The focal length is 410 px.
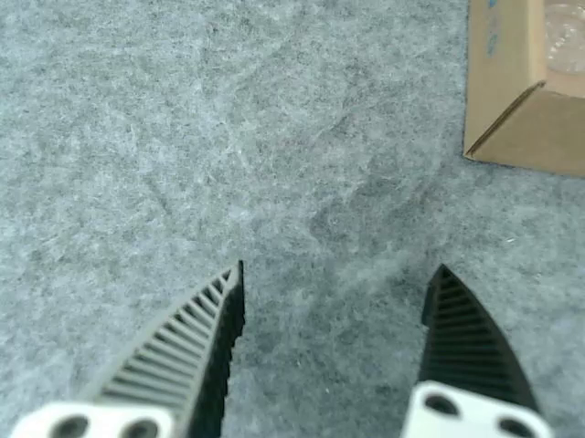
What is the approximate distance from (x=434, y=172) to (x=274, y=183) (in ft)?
0.216

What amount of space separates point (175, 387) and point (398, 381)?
8.9 centimetres

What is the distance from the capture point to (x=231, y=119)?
0.178 meters

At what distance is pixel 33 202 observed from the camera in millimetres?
170

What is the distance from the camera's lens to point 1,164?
175 mm

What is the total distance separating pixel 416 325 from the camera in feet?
0.494

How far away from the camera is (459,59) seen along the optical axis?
0.607 ft

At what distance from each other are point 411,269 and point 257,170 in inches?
2.89

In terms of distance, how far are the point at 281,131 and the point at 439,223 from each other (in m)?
0.075

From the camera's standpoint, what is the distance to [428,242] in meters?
0.160

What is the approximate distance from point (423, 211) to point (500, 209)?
0.030 metres

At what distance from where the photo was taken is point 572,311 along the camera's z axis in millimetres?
151

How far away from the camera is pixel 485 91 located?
16.1cm

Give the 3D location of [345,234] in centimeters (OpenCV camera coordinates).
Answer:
(2.1, 0.5, 16.2)

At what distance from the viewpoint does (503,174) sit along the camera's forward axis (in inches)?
6.60

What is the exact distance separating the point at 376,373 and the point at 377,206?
0.063 m

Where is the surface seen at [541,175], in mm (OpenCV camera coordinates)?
(101, -19, 168)

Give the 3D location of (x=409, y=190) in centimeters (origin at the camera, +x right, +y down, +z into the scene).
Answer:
(4.7, -1.3, 16.7)
